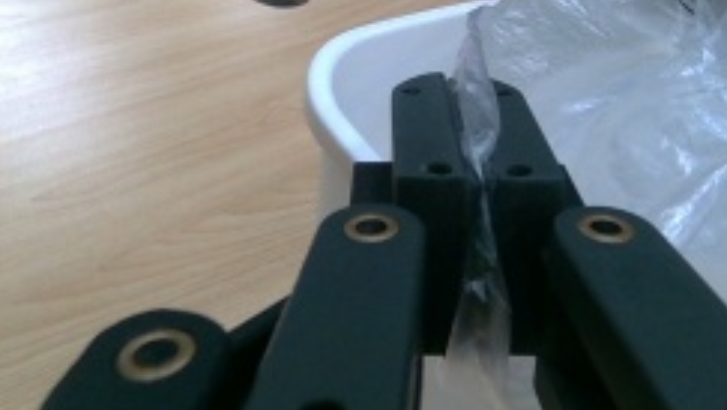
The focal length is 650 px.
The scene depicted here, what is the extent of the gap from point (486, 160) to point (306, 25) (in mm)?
404

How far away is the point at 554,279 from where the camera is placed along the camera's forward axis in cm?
7.4

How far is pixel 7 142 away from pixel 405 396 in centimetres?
34.6

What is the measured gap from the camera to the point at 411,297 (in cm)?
6.5

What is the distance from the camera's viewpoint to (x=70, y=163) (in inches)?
13.35

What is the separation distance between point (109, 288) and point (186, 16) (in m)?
0.235

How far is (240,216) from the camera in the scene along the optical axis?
0.330 m

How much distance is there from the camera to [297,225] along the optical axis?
0.332m

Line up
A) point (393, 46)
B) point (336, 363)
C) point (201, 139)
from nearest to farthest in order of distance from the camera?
point (336, 363) → point (393, 46) → point (201, 139)

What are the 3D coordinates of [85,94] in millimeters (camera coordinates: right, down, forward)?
(-159, -64, 378)

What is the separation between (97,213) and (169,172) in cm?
4.2

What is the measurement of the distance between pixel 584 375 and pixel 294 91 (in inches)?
13.99

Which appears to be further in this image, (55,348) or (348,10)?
(348,10)

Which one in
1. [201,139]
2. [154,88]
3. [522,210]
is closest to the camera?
[522,210]

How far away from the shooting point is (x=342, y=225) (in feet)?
0.257

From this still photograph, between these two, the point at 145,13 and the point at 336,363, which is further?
the point at 145,13

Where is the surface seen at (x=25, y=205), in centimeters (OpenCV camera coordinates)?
(-15.8, -0.1, 31.6)

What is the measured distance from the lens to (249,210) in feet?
1.095

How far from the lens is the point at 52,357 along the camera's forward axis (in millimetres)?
265

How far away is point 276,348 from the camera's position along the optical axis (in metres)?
0.060

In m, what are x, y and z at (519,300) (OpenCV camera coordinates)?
(0.021, 0.013, 0.086)

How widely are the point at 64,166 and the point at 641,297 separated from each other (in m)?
0.329

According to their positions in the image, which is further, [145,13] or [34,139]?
[145,13]
